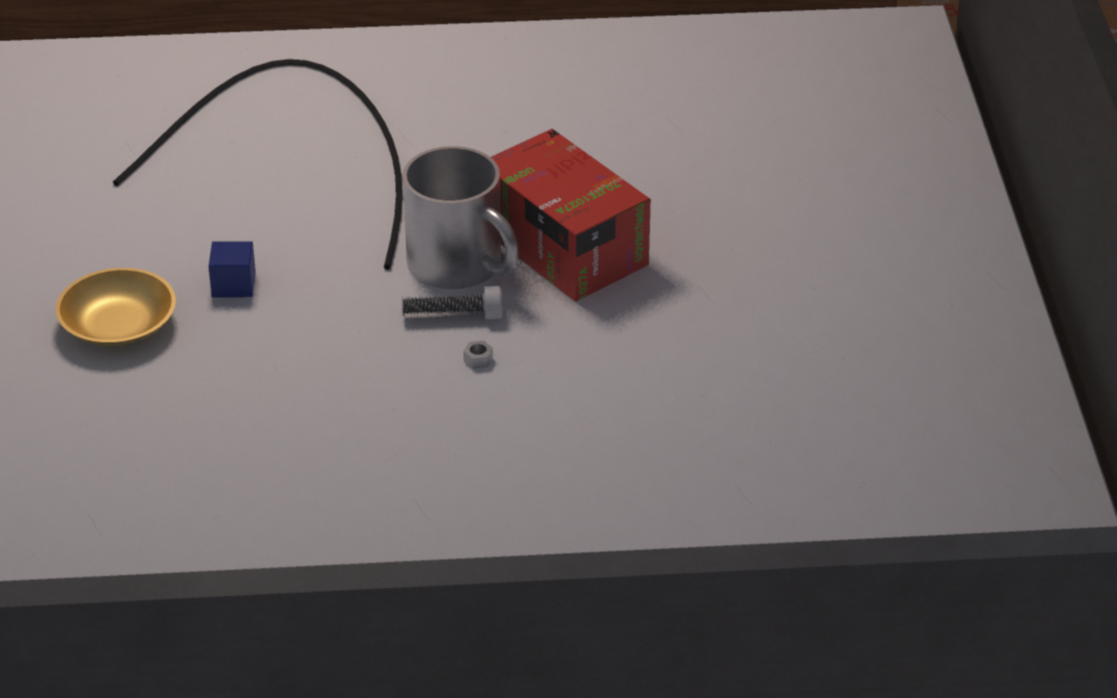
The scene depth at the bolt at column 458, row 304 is 1.99 m.
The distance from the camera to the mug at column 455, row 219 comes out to 1.99 m.
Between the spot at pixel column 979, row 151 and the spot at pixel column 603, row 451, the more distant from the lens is the spot at pixel column 979, row 151.
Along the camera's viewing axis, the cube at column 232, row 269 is 2.01 m out.
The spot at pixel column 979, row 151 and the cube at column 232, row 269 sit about 0.62 m from each other.
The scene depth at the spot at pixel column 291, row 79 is 2.25 m.
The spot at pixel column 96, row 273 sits 2.02 m from the camera.
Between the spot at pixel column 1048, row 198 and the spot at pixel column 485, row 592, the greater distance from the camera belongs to the spot at pixel column 1048, row 198.
